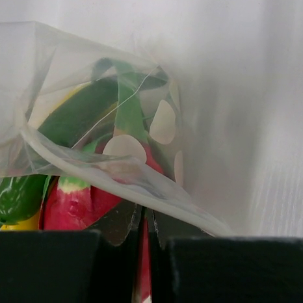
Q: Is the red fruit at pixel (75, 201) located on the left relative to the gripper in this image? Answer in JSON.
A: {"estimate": true}
